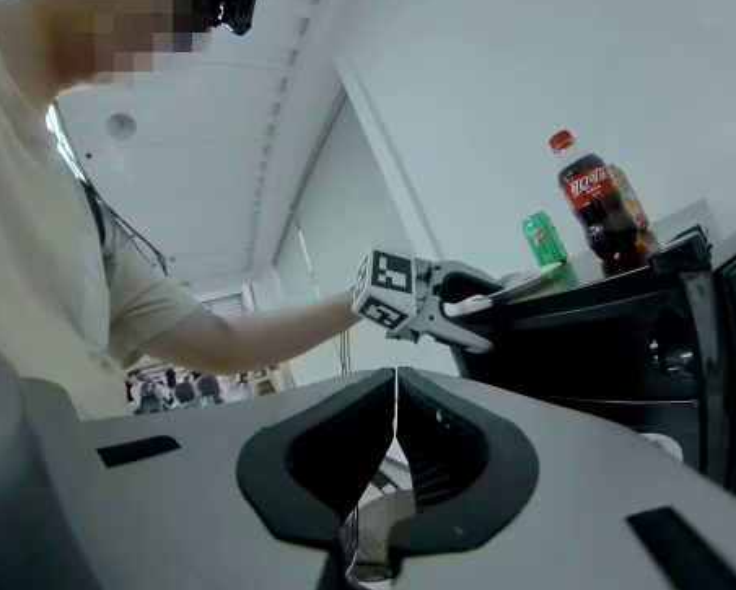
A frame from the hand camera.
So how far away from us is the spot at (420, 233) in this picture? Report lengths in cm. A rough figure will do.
Depth: 86 centimeters.

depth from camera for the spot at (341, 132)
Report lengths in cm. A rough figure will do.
I'd estimate 145 centimeters.

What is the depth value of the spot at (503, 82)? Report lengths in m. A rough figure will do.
The camera is 0.45 meters from the spot at (503, 82).

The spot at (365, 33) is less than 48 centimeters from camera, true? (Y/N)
N

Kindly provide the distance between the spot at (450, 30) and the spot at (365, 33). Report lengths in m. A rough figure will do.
About 0.57 meters apart.

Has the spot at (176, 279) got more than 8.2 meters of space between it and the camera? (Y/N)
N

